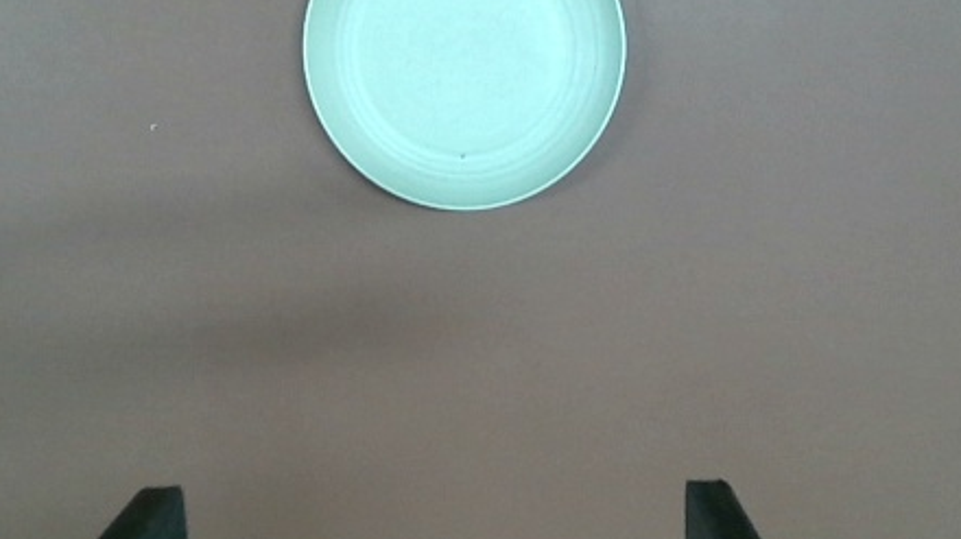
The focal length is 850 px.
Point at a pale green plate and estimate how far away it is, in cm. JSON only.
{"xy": [466, 51], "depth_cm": 60.6}
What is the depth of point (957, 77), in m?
0.618
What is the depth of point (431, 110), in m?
0.612
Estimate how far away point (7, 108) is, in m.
0.610
